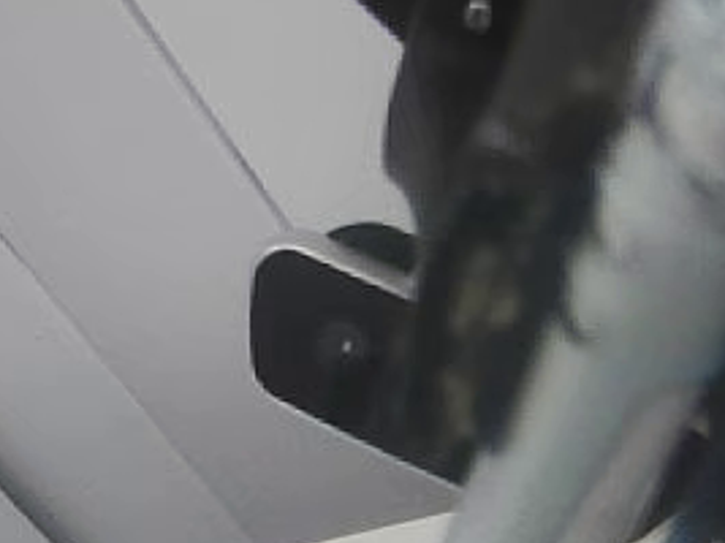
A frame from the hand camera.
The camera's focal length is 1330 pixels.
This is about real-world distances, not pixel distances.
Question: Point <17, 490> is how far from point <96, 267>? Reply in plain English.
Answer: It comes to 0.38 metres.

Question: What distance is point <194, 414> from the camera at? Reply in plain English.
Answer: That's 1.36 metres.

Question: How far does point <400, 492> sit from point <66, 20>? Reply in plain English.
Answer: Best guess: 0.53 metres.

